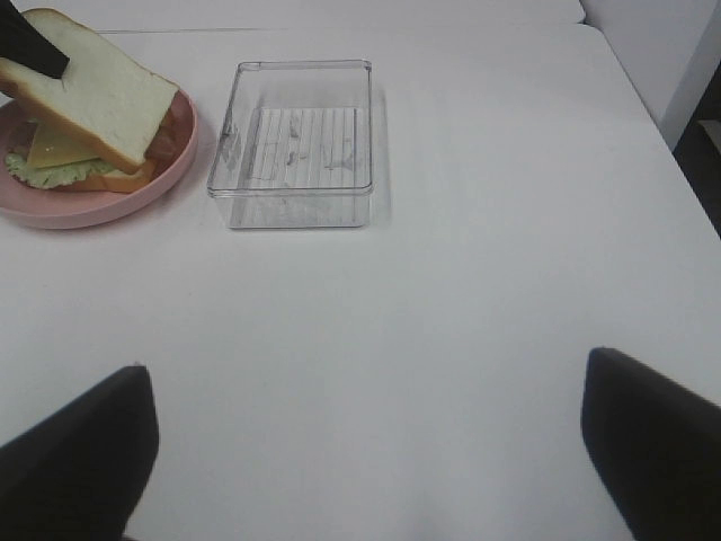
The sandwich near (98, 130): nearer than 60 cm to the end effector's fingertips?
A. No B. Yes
B. Yes
